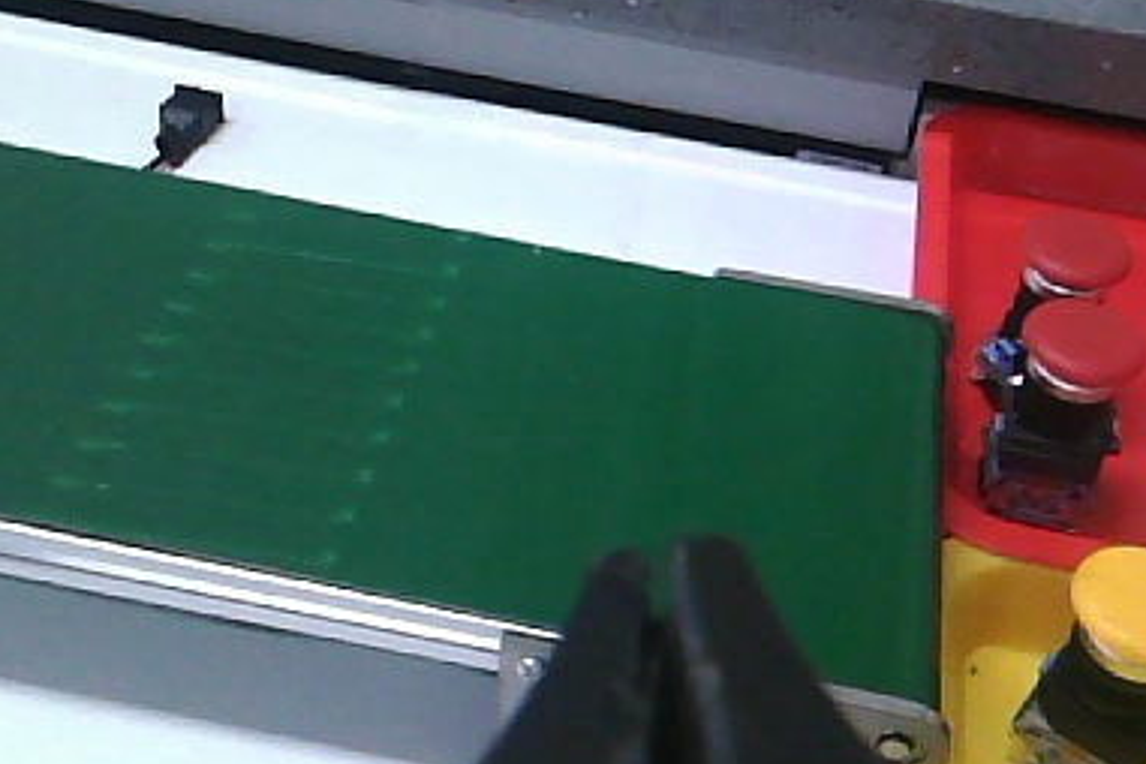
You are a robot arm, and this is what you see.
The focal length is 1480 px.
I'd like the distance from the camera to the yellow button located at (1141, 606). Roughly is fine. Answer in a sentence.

Judging by eye, the yellow button located at (1141, 606) is 384 millimeters from the camera.

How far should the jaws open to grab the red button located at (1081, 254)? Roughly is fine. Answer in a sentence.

The width of the red button located at (1081, 254) is 34 millimeters.

